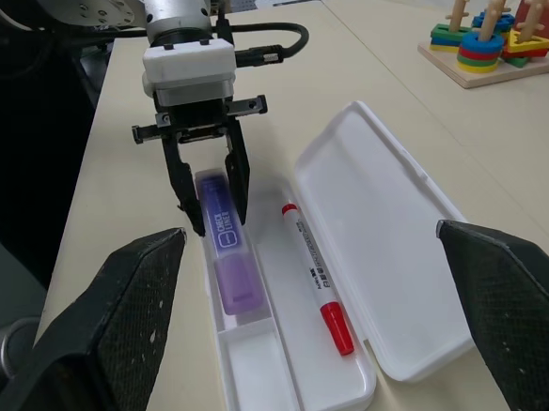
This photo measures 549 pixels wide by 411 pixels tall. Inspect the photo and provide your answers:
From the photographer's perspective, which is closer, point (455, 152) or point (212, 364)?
point (212, 364)

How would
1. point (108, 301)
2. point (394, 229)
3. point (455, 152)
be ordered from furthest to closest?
point (455, 152) > point (394, 229) > point (108, 301)

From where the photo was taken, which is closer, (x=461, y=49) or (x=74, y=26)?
(x=74, y=26)

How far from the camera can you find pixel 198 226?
0.281m

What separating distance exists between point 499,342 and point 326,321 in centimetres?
19.1

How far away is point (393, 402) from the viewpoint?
9.09 inches

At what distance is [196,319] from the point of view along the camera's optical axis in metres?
0.274

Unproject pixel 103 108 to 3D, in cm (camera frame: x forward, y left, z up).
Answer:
(50.1, 23.3, 13.3)

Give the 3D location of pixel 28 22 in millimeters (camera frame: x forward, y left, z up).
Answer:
(293, 198, 148)

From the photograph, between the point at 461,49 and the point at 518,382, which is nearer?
the point at 518,382

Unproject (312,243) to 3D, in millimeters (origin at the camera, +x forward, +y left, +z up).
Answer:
(306, -31, -31)

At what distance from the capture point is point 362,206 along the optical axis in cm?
27.3

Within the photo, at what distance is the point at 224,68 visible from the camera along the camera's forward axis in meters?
0.207

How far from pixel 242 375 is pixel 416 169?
6.96 inches

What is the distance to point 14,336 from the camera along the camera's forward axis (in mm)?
340

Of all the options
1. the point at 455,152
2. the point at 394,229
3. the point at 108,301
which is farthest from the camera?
the point at 455,152

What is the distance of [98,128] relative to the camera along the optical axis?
0.463 meters

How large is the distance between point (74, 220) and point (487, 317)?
0.365 m

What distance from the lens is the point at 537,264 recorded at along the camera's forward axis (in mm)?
68

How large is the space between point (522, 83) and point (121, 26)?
1.620 feet

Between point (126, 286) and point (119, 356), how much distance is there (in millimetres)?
12

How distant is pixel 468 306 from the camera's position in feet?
0.288

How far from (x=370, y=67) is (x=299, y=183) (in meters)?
0.289
